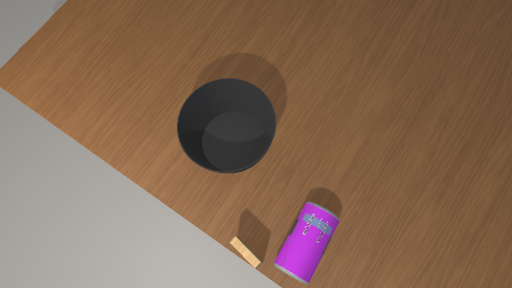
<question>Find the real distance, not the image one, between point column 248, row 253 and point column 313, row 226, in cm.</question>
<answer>11.5 centimetres</answer>
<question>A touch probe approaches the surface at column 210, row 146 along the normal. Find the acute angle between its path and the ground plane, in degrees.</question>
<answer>90 degrees</answer>
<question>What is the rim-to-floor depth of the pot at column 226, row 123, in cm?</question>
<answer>10.4 centimetres</answer>
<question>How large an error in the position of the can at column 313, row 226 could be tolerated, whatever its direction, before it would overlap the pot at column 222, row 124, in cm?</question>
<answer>10.9 centimetres</answer>
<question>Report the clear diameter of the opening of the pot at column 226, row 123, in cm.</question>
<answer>16.3 centimetres</answer>
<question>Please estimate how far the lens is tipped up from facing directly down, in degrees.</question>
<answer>16 degrees</answer>
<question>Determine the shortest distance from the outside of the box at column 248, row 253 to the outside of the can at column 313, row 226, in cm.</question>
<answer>1.9 centimetres</answer>
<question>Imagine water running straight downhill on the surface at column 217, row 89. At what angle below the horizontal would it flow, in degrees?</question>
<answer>80 degrees</answer>
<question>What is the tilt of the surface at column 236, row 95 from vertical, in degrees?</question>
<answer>12 degrees</answer>
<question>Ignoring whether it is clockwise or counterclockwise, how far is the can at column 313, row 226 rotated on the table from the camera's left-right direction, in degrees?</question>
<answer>60 degrees</answer>
